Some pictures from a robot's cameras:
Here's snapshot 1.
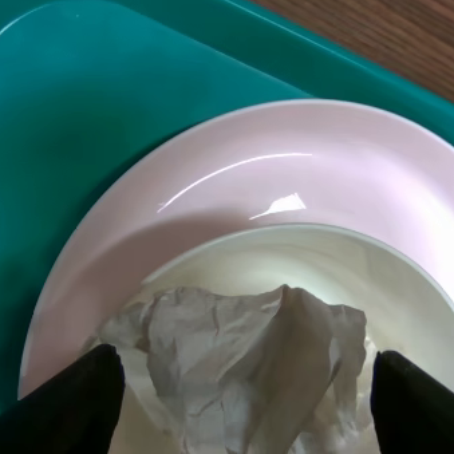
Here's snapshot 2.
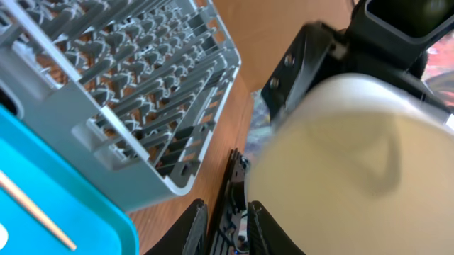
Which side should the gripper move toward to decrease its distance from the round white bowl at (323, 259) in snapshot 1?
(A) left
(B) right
B
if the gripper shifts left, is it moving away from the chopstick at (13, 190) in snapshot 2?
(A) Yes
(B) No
B
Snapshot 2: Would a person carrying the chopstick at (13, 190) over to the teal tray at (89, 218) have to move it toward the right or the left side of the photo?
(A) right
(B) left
A
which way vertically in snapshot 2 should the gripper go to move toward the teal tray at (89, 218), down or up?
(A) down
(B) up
A
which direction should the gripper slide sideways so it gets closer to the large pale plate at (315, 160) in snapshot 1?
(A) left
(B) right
B
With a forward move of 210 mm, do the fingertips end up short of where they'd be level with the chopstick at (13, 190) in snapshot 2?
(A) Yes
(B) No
B
